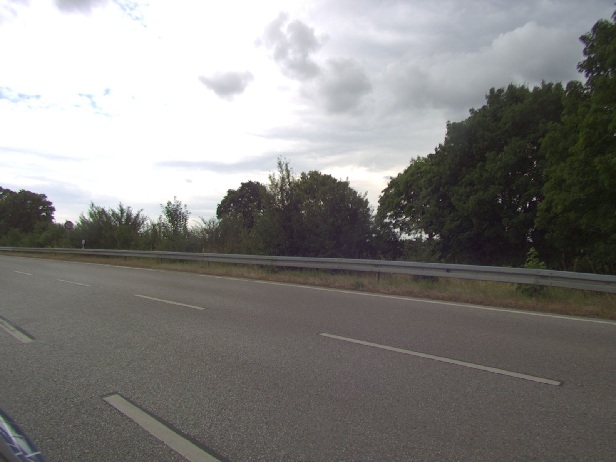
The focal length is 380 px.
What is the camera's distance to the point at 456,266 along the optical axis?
29.3 feet

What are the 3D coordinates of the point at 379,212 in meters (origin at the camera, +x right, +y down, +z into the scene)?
(2.74, -0.69, 14.70)

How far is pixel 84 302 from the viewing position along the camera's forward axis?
8875mm

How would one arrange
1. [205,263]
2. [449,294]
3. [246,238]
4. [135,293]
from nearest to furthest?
1. [449,294]
2. [135,293]
3. [205,263]
4. [246,238]

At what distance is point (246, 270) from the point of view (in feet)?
45.8

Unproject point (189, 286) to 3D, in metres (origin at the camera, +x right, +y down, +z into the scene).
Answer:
(-3.48, 1.59, 11.31)

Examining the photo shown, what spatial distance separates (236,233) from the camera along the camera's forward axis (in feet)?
62.4

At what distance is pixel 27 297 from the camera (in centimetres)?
972

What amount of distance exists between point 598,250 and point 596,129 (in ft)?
32.5

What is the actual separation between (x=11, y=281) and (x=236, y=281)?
8.35 meters

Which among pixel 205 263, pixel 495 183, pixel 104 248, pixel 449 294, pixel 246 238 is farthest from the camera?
pixel 104 248

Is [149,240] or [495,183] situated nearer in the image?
[495,183]

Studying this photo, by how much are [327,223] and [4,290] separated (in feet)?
32.6

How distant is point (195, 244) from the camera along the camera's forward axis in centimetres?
1982

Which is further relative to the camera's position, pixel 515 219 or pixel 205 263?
pixel 515 219

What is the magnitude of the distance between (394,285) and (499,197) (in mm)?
12048

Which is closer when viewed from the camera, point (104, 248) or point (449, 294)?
point (449, 294)

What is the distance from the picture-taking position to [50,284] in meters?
12.4

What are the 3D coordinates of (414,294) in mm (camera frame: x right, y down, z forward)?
(2505, 1451, 9057)

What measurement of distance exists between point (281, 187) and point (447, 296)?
8.74 metres

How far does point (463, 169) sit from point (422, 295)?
47.7 ft

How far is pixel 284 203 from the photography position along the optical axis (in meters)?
15.8

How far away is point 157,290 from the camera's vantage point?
34.5ft
